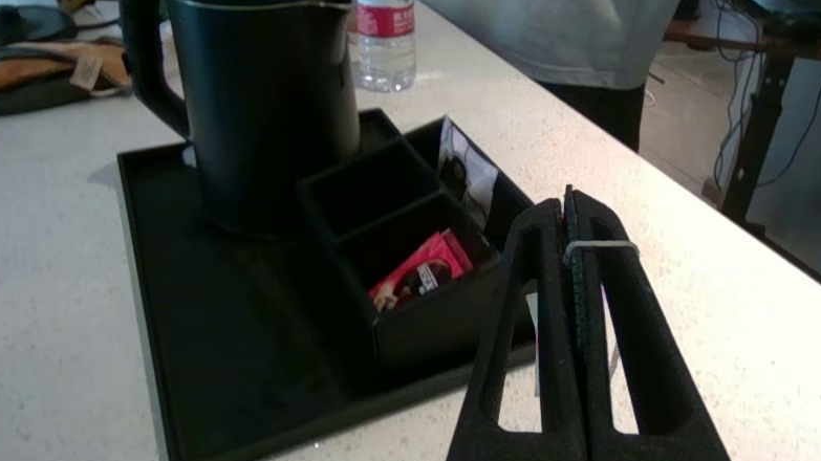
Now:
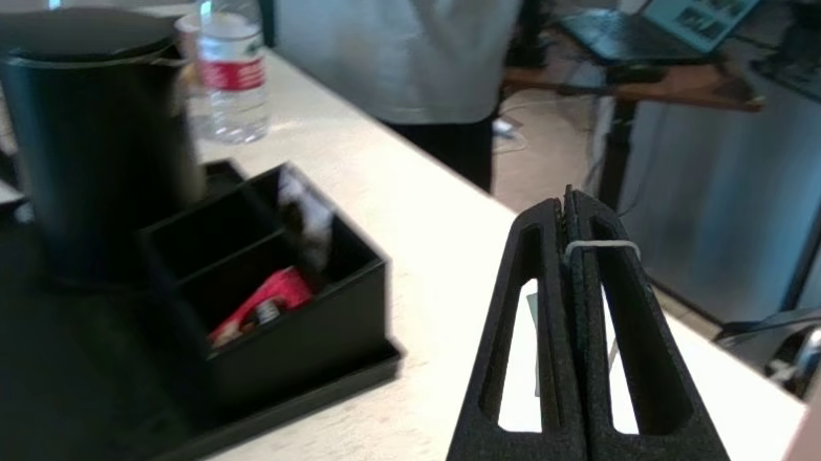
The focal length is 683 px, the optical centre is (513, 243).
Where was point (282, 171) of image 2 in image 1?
[442, 126]
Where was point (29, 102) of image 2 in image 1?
[200, 44]
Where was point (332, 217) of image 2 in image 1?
[496, 178]
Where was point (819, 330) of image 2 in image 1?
out of view
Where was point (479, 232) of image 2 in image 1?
[637, 199]
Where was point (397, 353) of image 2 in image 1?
hidden
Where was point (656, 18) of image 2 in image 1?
out of view
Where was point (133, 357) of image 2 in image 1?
[290, 311]
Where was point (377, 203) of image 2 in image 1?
[528, 162]
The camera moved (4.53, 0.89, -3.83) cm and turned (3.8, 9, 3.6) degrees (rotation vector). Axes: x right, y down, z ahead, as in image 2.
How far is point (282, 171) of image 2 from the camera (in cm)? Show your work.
Same point in image 1: (442, 126)
Lens distortion: small
Corrected for the turn = (442, 126) rotated by (-3.8, -9, -3.6) degrees = (326, 178)
Shift in x = 326 − 282 = 44 px
Pixels from centre = 326 − 513 = -187 px
Depth = (focal length × move right − pixels from centre × move ahead) / shift = (683 × 4.53 − (-187) × (-3.83)) / 44 = (3093.99 − 716.21) / 44 = 2377.78 / 44 = 54.0 cm
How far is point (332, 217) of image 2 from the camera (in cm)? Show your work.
Same point in image 1: (496, 178)
Lens distortion: small
Corrected for the turn = (496, 178) rotated by (-3.8, -9, -3.6) degrees = (385, 227)
Shift in x = 385 − 332 = 53 px
Pixels from centre = 385 − 513 = -128 px
Depth = (focal length × move right − pixels from centre × move ahead) / shift = (683 × 4.53 − (-128) × (-3.83)) / 53 = (3093.99 − 490.24) / 53 = 2603.75 / 53 = 49.1 cm
